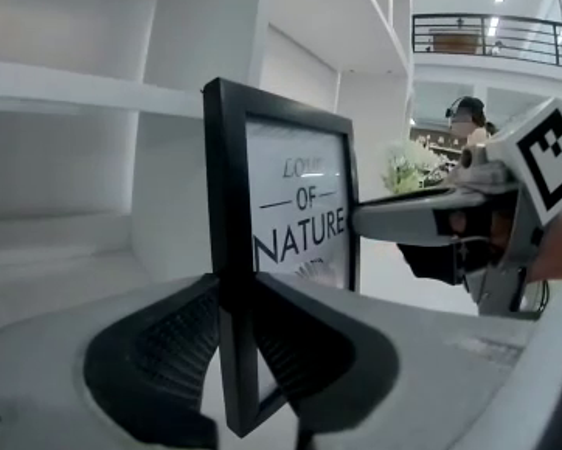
(1) i need the depth for the spot at pixel (169,20)
[a] 19.3 centimetres
[b] 27.9 centimetres
Solution: [a]
(2) please estimate depth for the spot at pixel (281,176)
[a] 27.5 centimetres
[b] 13.3 centimetres
Solution: [b]
(3) Find which of the spot at pixel (106,222) and the spot at pixel (38,157) lies farther from the camera.
[a] the spot at pixel (38,157)
[b] the spot at pixel (106,222)
Solution: [b]
(4) what's the real distance the spot at pixel (283,162) to the spot at pixel (106,222)
[a] 57.7 centimetres
[b] 33.2 centimetres
Solution: [b]
(5) Distance of the spot at pixel (38,157) relative to the spot at pixel (169,20)?
[a] 215.1 centimetres
[b] 52.3 centimetres
[c] 25.8 centimetres
[d] 106.1 centimetres
Solution: [c]
(6) Give the 3D distance separating the spot at pixel (281,176) and the spot at pixel (48,275).
[a] 56.0 centimetres
[b] 21.2 centimetres
[c] 34.4 centimetres
Solution: [c]
(7) depth check: the spot at pixel (48,275) vs the spot at pixel (283,162), which is farther
[a] the spot at pixel (283,162)
[b] the spot at pixel (48,275)
Solution: [b]
